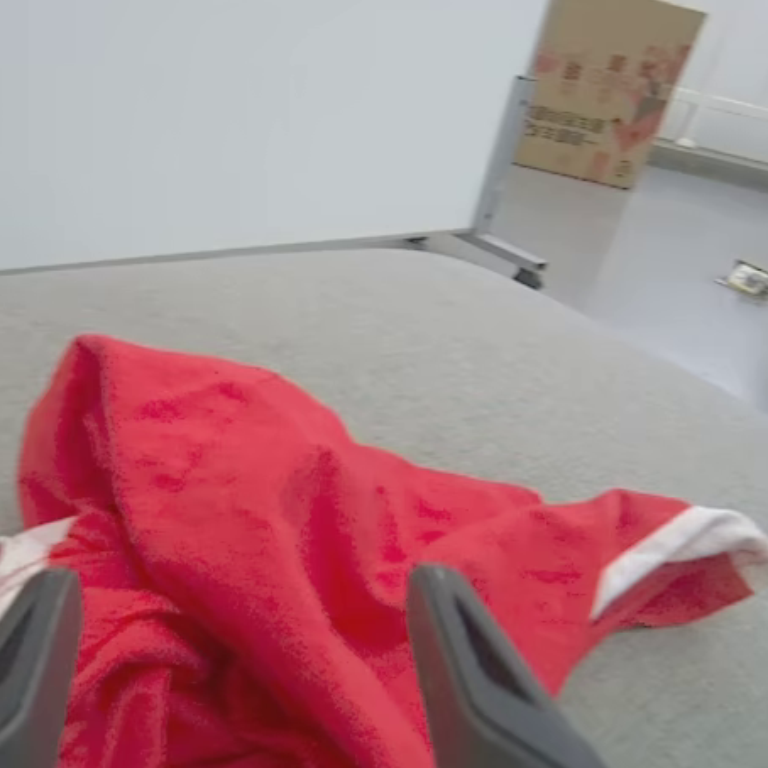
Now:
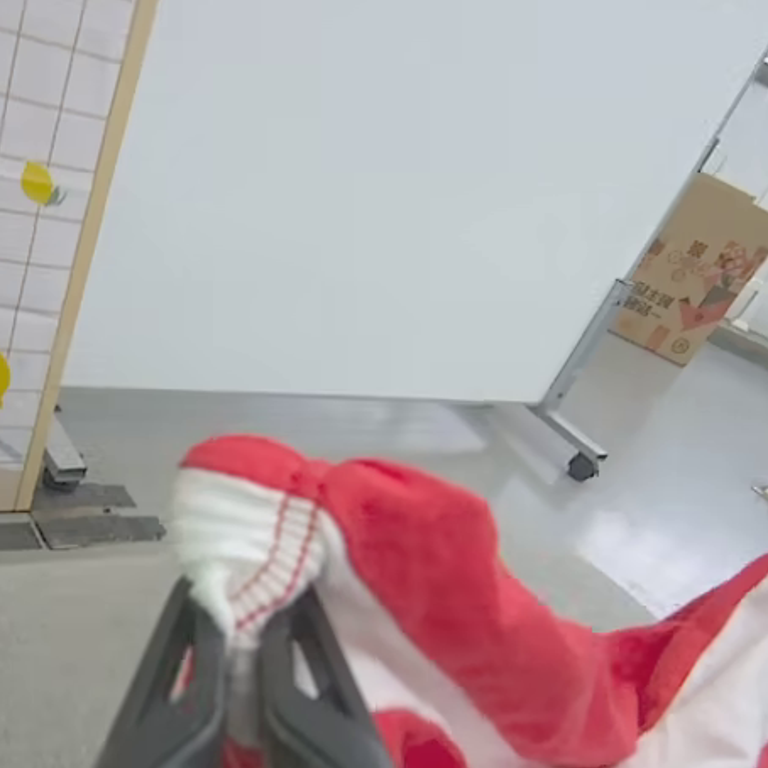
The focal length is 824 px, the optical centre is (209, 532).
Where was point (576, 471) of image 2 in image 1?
[525, 282]
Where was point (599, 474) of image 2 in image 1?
[546, 283]
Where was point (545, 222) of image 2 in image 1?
[419, 21]
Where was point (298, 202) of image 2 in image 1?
[144, 33]
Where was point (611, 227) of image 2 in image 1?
[492, 17]
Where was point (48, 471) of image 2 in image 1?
out of view
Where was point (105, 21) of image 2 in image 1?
out of view
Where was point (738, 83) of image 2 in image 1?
out of view
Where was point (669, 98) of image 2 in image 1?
out of view
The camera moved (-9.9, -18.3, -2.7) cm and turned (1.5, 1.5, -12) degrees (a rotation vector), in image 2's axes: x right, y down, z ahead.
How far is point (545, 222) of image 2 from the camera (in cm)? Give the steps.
Same point in image 1: (419, 21)
Lens distortion: small
Without the rotation = (419, 21) rotated by (-1.5, -1.5, 12) degrees = (490, 105)
Shift in y = 105 - 222 = -117 px
Pixels from centre = 105 - 532 = -427 px
Depth = (focal length * move down - pixels from centre * move ahead) / shift = (824 * (-18.3) - (-427) * (-2.7)) / (-117) = (-15079.2 - 1152.9) / (-117) = -16232.1 / (-117) = 138.7 cm
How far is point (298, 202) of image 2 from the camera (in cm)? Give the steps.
Same point in image 1: (144, 33)
Lens distortion: small
Without the rotation = (144, 33) rotated by (-1.5, -1.5, 12) degrees = (225, 57)
Shift in y = 57 - 202 = -145 px
Pixels from centre = 57 - 532 = -475 px
Depth = (focal length * move down - pixels from centre * move ahead) / shift = (824 * (-18.3) - (-475) * (-2.7)) / (-145) = (-15079.2 - 1282.5) / (-145) = -16361.7 / (-145) = 112.8 cm
